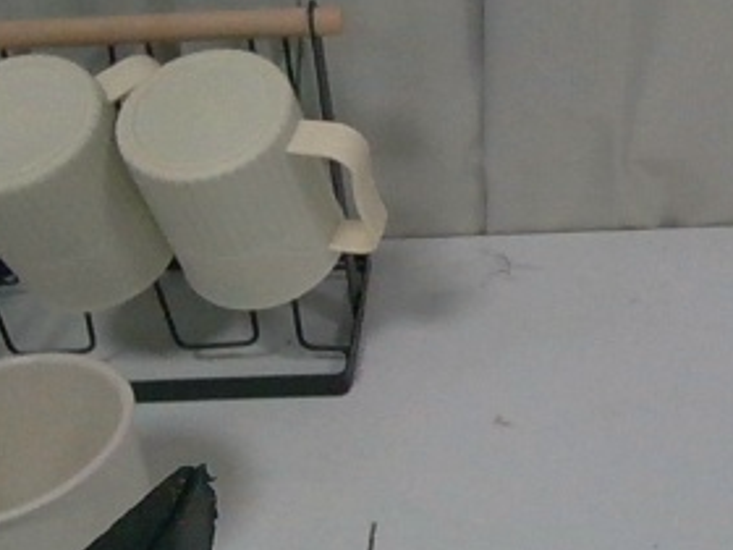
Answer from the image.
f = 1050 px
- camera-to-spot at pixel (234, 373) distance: 55 cm.
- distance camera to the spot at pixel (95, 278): 49 cm.
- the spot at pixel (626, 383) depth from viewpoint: 51 cm.
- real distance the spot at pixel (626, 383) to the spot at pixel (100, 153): 27 cm.
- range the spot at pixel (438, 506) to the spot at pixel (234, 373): 14 cm.
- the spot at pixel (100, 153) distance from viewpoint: 45 cm.
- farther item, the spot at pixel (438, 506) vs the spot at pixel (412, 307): The spot at pixel (412, 307).
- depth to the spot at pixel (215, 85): 45 cm.
